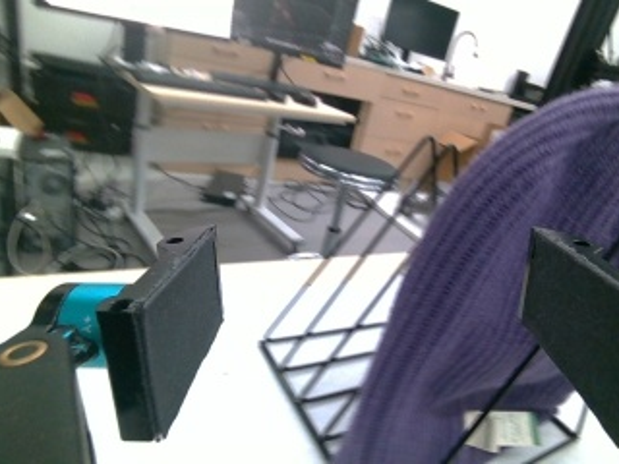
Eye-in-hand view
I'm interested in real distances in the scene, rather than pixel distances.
- What's the length of the vector from point x=169, y=213 to point x=285, y=211? Write numbers in words.
- Sixty-two centimetres.
- Which one is more in the foreground, point x=169, y=213 or point x=64, y=252?
- Point x=64, y=252.
- How far does the camera sit from point x=589, y=306? Write numbers in words.
- Eight centimetres.
